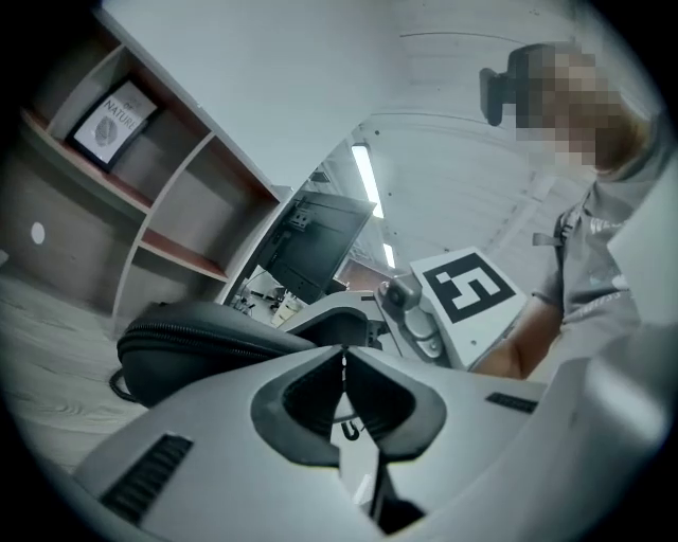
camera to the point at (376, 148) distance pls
Depth: 176.5 cm.

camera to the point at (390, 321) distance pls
Depth: 12.1 cm.

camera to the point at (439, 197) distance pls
Depth: 192.7 cm.

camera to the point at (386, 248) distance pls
Depth: 374.4 cm.

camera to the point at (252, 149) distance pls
Depth: 39.5 cm.

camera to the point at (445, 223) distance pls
Depth: 230.5 cm.

